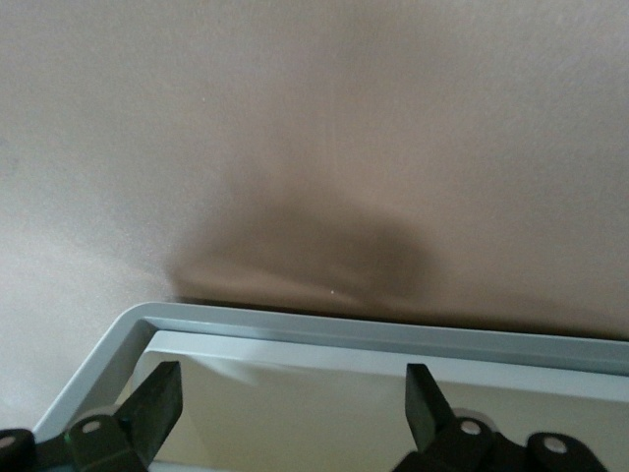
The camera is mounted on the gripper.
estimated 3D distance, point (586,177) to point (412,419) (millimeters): 104
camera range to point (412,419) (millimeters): 139
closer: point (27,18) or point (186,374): point (27,18)
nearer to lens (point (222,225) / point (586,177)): point (586,177)
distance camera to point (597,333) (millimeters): 170
